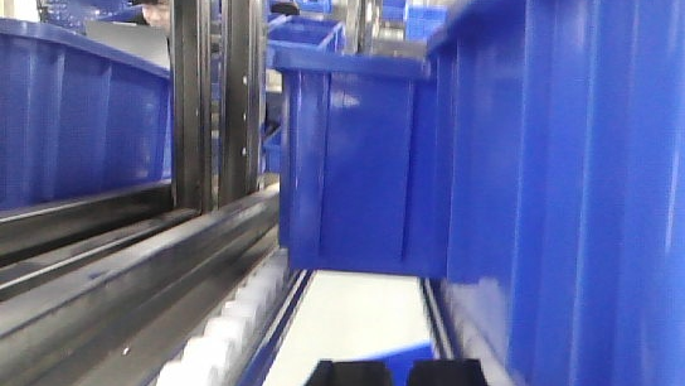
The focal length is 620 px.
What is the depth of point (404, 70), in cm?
49.1
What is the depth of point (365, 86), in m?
0.494
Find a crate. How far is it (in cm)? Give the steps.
Position in the image: (359, 158)
Opposite edges: (357, 56), (364, 271)
Apparent size = √((364 − 357)² + (271 − 56)²) = 215 px
Actual size ≈ 17.4 cm
Depth = focal length × actual size / apparent size = 620 × 17.4 / 215 = 50.2 cm
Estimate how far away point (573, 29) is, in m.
0.207
